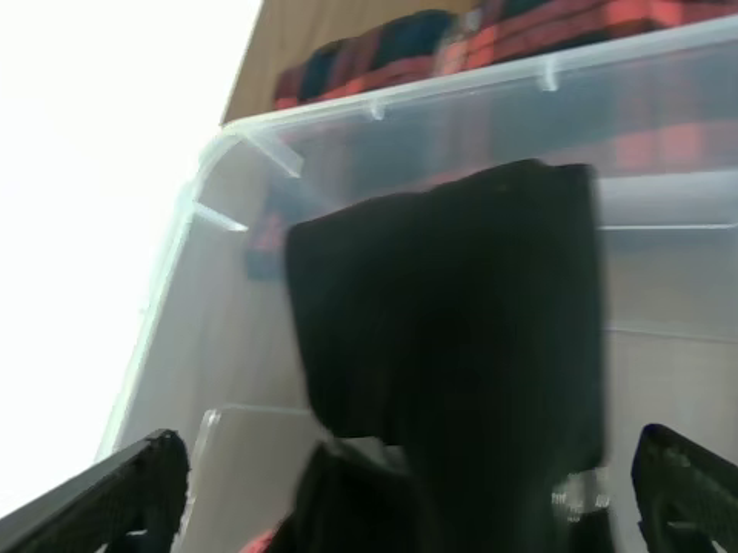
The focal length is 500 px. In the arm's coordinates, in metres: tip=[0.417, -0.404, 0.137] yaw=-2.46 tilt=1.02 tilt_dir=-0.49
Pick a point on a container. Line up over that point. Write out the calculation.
Container: pixel (721, 112)
Going straight down, the gripper lands at: (477, 468)
Error right in the image ≈ 0.070 m
Error up in the image ≈ 0.069 m
Image right, in the arm's axes = (cos(yaw), sin(yaw)) = (cos(-2.46), sin(-2.46)) = (-0.777, -0.630)
Image up, in the arm's axes = (-sin(yaw), cos(yaw)) = (0.630, -0.777)
Move = error right * image right + error up * image up = 0.070 * (-0.777, -0.630) + 0.069 * (0.630, -0.777) = (-0.011, -0.098) m
New position = tip + move = (0.417, -0.404) + (-0.011, -0.098) = (0.406, -0.502) m
Length of the move = sqrt((-0.011)^2 + (-0.098)^2) = 0.099 m
Lined up to begin with (within 0.02 m)? 0.099 >= 0.02, so no
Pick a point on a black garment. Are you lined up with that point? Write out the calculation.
Black garment: pixel (445, 277)
Going straight down, the gripper lands at: (477, 468)
Error right in the image ≈ -0.001 m
Error up in the image ≈ 0.048 m
Image right, in the arm's axes = (cos(yaw), sin(yaw)) = (cos(-2.46), sin(-2.46)) = (-0.777, -0.630)
Image up, in the arm's axes = (-sin(yaw), cos(yaw)) = (0.630, -0.777)
Move = error right * image right + error up * image up = -0.001 * (-0.777, -0.630) + 0.048 * (0.630, -0.777) = (0.031, -0.037) m
New position = tip + move = (0.417, -0.404) + (0.031, -0.037) = (0.448, -0.441) m
Length of the move = sqrt(0.031^2 + (-0.037)^2) = 0.048 m
Lined up (within 0.02 m)? 0.048 >= 0.02, so no
